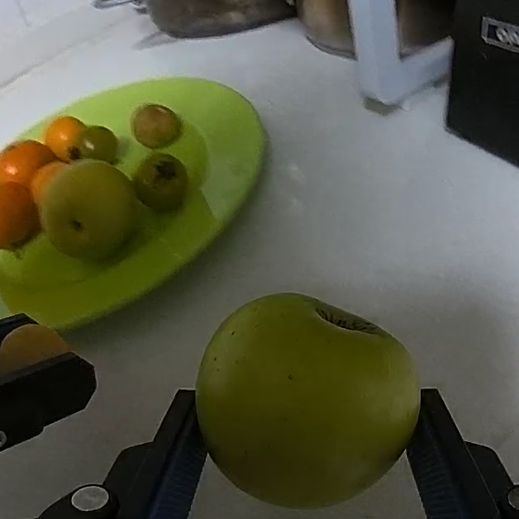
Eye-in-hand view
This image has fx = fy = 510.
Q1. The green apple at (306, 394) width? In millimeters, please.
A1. 47 millimeters.

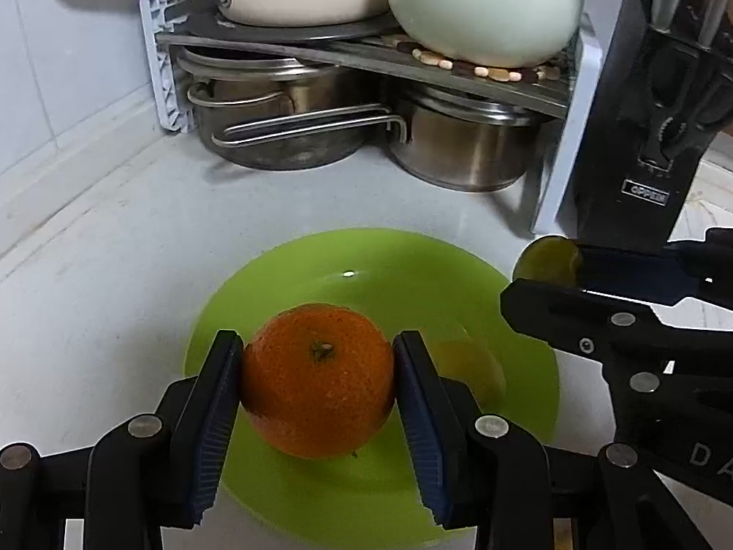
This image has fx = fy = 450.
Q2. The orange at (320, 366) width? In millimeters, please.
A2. 37 millimeters.

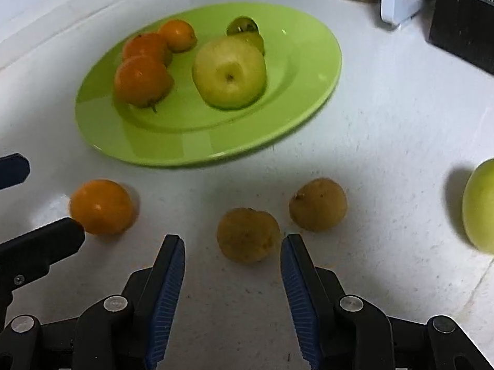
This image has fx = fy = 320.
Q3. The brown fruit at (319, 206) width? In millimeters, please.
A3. 28 millimeters.

